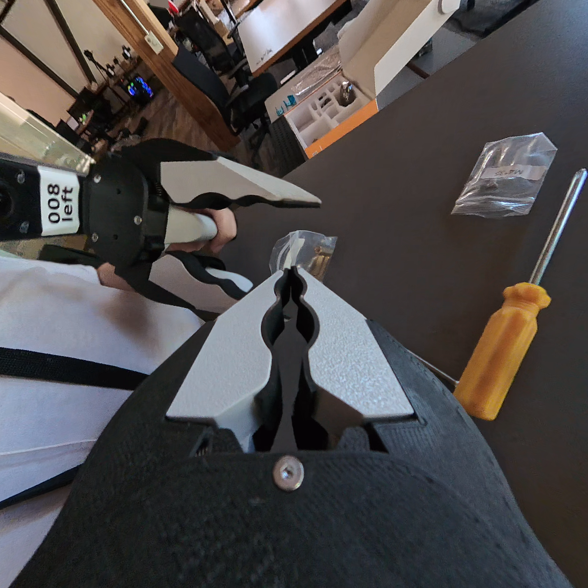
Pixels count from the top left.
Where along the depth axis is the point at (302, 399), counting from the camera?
around 17.3 centimetres
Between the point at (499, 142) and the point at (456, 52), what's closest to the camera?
the point at (499, 142)
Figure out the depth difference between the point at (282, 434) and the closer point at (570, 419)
around 6.0 centimetres
